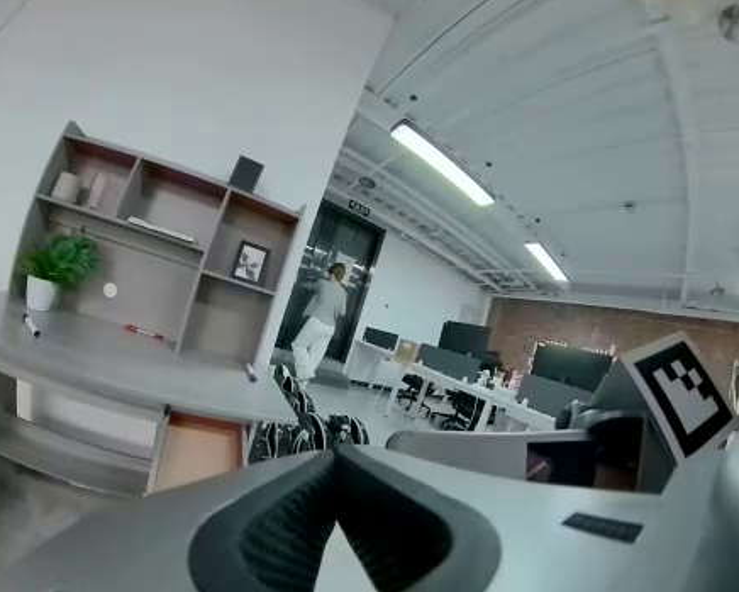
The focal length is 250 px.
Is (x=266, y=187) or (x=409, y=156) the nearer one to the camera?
(x=266, y=187)

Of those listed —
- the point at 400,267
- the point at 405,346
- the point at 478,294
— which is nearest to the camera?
the point at 405,346

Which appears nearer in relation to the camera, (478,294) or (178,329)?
(178,329)

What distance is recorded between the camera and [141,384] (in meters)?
0.375

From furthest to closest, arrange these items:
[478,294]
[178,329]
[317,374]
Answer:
1. [478,294]
2. [317,374]
3. [178,329]

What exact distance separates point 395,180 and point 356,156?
56.4 cm

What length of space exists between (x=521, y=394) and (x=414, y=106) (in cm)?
258.1

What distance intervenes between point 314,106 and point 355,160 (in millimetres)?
2016

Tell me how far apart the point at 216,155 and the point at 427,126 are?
2.112 m

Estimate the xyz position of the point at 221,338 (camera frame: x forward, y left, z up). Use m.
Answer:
(0.821, 0.535, -0.150)

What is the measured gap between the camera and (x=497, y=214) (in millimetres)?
3021

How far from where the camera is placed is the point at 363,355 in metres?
4.056

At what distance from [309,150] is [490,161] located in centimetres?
221.9

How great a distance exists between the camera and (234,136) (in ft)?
2.674

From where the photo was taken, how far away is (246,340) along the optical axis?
2.859 ft

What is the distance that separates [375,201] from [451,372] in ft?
8.868

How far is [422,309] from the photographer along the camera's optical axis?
4.772 meters

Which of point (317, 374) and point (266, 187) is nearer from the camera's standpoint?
point (266, 187)

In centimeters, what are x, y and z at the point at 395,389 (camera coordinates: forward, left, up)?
(306.6, -34.5, -115.1)

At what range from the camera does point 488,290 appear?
564.1 centimetres

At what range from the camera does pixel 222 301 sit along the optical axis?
0.823 m

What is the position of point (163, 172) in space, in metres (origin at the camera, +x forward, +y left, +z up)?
(0.631, 0.647, 0.421)

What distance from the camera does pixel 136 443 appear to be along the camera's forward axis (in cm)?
56.3
